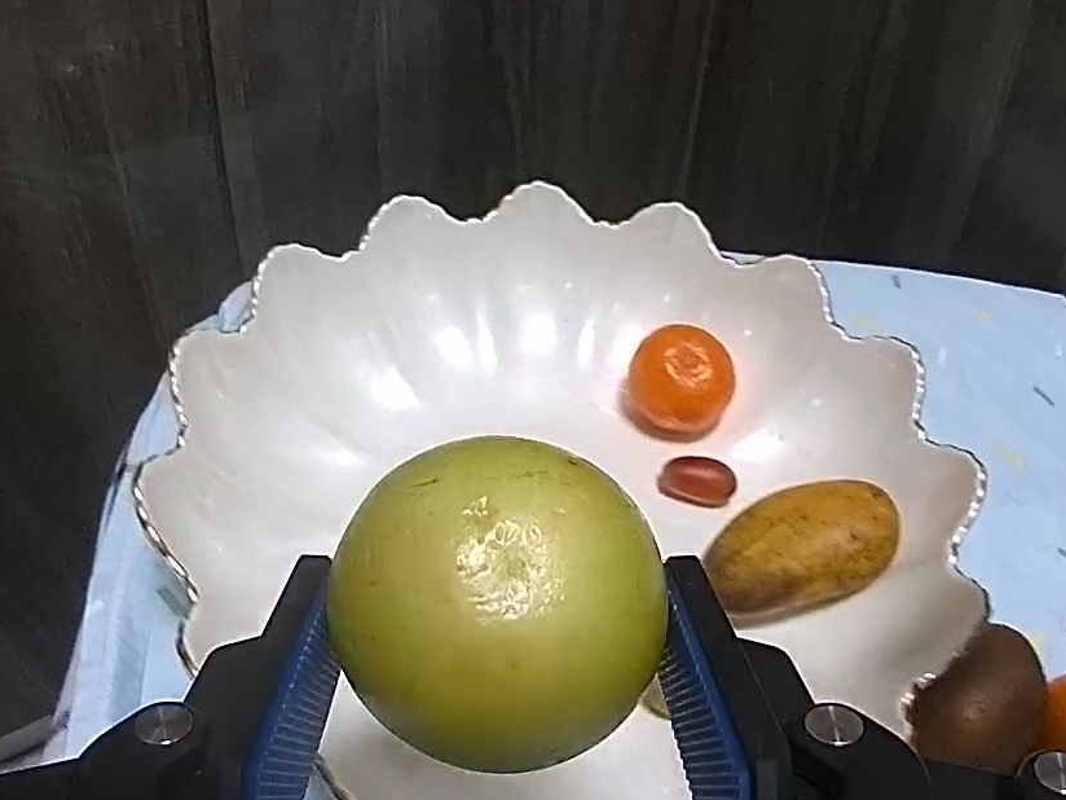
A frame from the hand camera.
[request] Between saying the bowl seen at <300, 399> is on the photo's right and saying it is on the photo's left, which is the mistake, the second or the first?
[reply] The first.
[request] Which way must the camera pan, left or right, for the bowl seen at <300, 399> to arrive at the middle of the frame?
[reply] Left.
